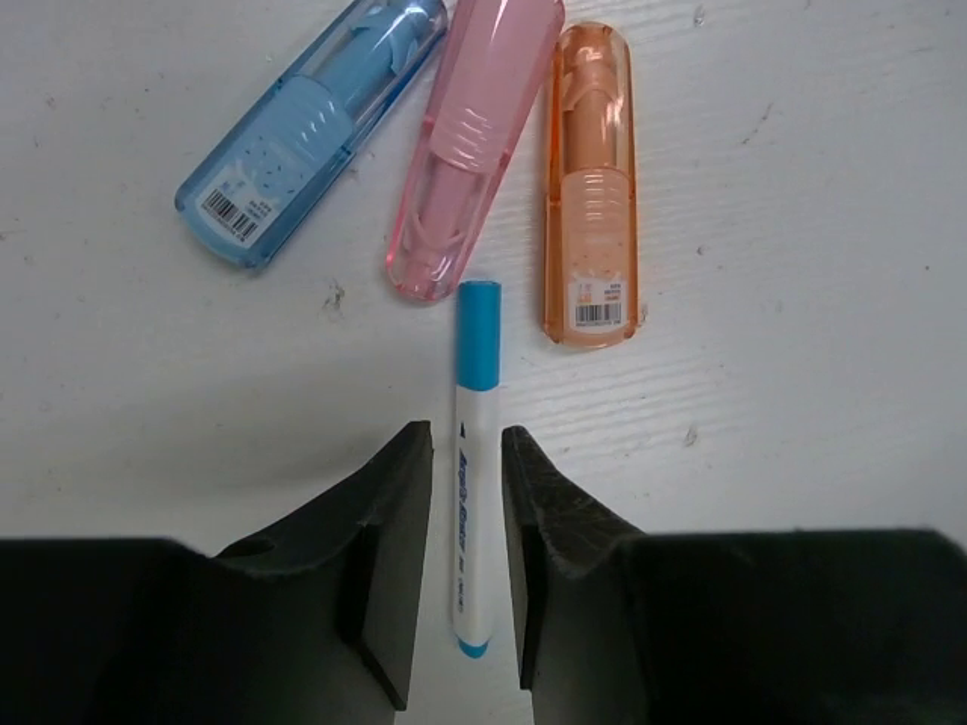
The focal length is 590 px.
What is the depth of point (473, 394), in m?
0.178
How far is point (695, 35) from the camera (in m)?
0.163
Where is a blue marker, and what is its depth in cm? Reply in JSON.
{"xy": [244, 203], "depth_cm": 14.5}
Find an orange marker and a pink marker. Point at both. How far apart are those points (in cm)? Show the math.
Orange marker: at (593, 207), depth ≈ 16.0 cm
Pink marker: at (494, 64), depth ≈ 14.7 cm
Difference across the image ≈ 4.2 cm
Depth difference = 16.0 - 14.7 = 1.3 cm
Distance = √(difference across the image² + depth difference²) = √(4.2² + 1.3²) = 4.4 cm
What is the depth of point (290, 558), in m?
0.069
